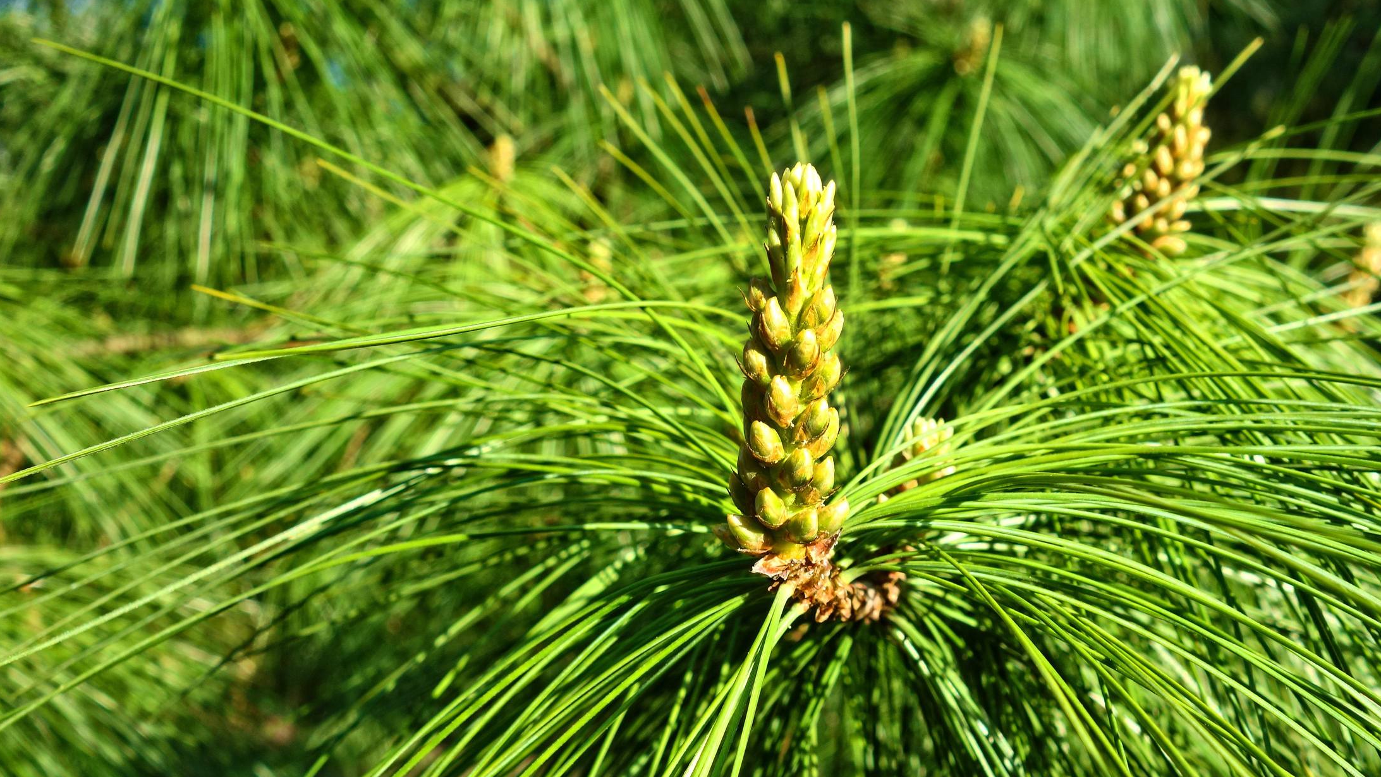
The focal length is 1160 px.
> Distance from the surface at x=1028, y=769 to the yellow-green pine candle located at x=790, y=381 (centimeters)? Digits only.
11.7
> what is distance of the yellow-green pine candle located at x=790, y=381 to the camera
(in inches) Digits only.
9.7
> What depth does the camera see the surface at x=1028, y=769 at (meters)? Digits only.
0.283
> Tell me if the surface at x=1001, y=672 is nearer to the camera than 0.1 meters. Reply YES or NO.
NO
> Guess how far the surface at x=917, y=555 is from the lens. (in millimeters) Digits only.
292
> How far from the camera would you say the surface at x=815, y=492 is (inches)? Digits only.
10.2
